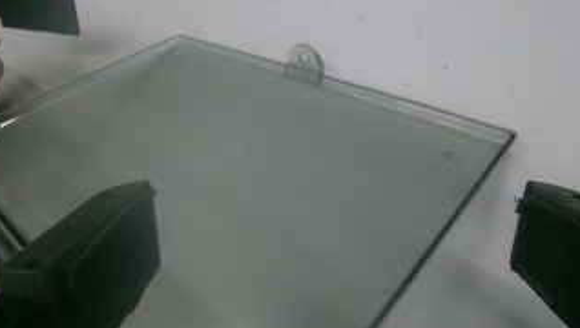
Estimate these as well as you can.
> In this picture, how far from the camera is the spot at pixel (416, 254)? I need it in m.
Maybe 0.118 m.
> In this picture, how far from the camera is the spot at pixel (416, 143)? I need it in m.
Maybe 0.142 m.
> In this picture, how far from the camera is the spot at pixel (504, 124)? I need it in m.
Maybe 0.136 m.
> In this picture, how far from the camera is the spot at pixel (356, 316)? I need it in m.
Maybe 0.112 m.
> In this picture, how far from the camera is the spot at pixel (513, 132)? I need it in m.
Maybe 0.133 m.
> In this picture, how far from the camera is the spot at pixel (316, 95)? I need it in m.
Maybe 0.172 m.
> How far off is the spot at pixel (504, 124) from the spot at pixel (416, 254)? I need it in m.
That's roughly 0.057 m.
